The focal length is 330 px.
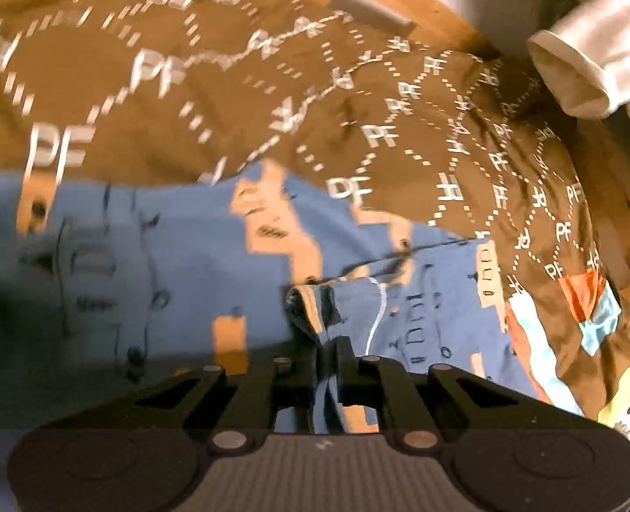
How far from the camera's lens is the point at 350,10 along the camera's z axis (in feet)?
1.118

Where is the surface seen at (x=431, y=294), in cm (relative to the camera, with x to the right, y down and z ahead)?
(8.2, 2.7, 21.9)

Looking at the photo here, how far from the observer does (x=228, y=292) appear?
0.148 meters

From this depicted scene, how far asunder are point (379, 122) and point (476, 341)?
0.204 m

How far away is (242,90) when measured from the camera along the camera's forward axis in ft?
0.613

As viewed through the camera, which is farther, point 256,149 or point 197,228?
point 256,149

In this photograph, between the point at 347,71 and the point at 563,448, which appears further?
the point at 347,71

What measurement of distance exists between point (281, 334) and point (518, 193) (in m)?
0.358

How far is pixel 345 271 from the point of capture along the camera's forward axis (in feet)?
0.624

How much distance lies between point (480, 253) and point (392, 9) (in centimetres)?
35.8

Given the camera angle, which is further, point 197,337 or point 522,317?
point 522,317

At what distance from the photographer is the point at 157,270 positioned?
12.6 cm

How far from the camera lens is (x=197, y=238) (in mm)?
141

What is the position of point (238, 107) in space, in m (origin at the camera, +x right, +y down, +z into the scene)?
(-0.047, -0.091, 0.181)

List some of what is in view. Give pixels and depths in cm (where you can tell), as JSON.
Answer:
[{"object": "brown bedspread", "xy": [146, 72], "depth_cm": 13.4}, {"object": "white cloth", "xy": [585, 64]}, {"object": "white drawstring", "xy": [383, 301], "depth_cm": 18.3}]

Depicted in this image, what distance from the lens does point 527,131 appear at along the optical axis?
39.6cm

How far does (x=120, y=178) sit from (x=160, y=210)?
31 millimetres

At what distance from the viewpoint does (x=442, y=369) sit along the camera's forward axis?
88 mm
